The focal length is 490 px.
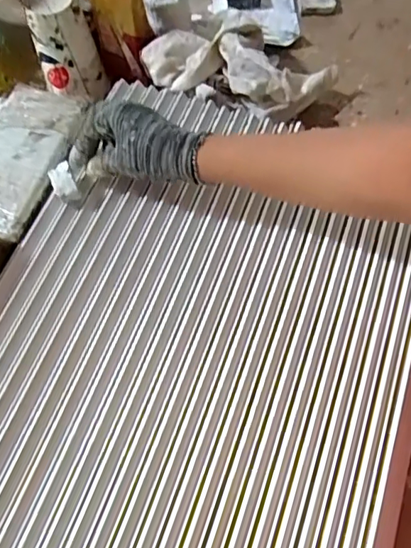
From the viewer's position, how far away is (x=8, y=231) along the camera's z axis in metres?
0.556

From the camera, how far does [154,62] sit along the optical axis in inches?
25.99

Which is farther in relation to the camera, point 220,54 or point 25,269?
point 220,54

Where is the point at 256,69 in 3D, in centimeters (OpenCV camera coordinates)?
(6.4, -24.6, 62.5)

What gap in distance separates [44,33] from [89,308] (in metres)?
0.329

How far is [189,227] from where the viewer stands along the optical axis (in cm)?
56.7

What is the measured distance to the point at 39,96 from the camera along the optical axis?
64.0 cm

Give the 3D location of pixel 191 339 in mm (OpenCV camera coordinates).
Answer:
(-16, 79, 574)

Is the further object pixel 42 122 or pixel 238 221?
pixel 42 122

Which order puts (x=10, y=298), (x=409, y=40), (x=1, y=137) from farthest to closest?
(x=409, y=40)
(x=1, y=137)
(x=10, y=298)

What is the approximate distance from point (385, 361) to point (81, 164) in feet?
1.310

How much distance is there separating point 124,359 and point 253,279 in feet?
0.565

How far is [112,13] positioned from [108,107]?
0.174 meters

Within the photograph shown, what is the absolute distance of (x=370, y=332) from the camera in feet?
1.753

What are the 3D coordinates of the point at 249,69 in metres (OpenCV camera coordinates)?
(0.056, -0.247, 0.628)

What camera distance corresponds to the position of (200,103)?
64.8 cm

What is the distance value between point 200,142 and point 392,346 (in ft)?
0.982

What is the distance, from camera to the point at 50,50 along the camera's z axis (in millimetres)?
648

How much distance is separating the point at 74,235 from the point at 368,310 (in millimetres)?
341

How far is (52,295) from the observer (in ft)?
1.829

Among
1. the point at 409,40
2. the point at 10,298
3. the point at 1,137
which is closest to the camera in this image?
the point at 10,298

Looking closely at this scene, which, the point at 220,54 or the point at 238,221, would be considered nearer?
the point at 238,221

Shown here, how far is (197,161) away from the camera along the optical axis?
1.595 feet
